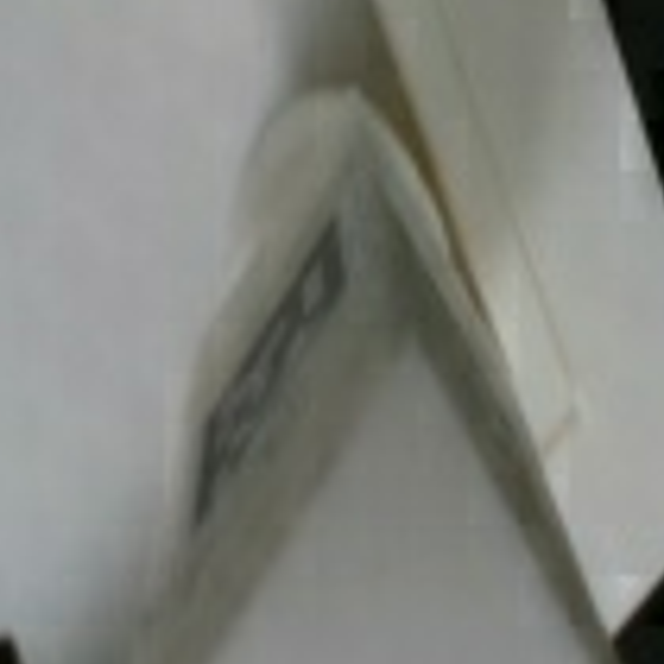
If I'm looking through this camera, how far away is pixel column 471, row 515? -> Pixel column 471, row 515 is at a depth of 7.4 cm.
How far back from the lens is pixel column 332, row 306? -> Pixel column 332, row 306 lies at roughly 9.1 cm from the camera.
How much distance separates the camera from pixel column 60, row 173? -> The camera is separated from pixel column 60, row 173 by 16.1 cm.
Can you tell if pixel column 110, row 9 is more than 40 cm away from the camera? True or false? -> false
